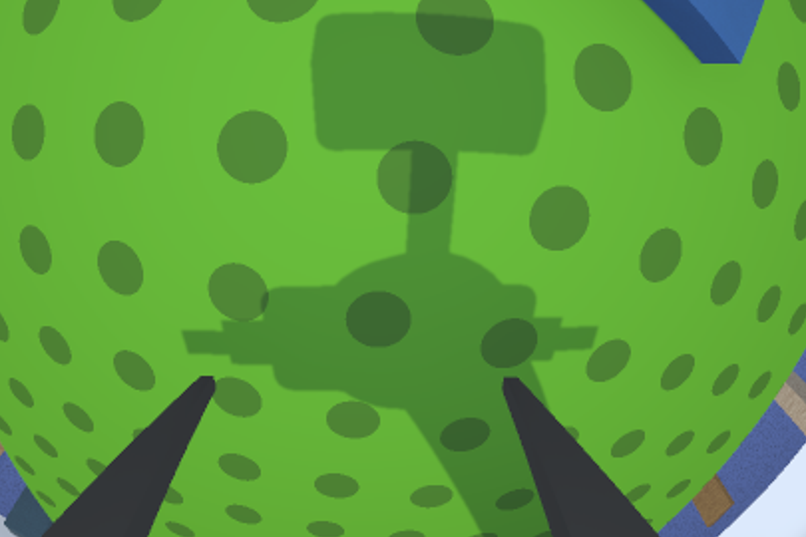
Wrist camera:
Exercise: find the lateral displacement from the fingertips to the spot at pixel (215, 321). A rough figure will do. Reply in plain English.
Compared with the fingertips, the spot at pixel (215, 321) sits off to the side by 2in left.
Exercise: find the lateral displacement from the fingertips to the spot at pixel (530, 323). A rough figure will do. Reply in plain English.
Compared with the fingertips, the spot at pixel (530, 323) sits off to the side by 3in right.
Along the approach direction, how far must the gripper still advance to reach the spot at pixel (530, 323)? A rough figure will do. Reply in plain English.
The gripper's remaining advance to be level with the spot at pixel (530, 323) is 1in.
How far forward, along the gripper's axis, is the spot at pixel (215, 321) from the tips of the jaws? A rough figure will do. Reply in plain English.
The approach depth from the fingertips to the spot at pixel (215, 321) is about 1in.
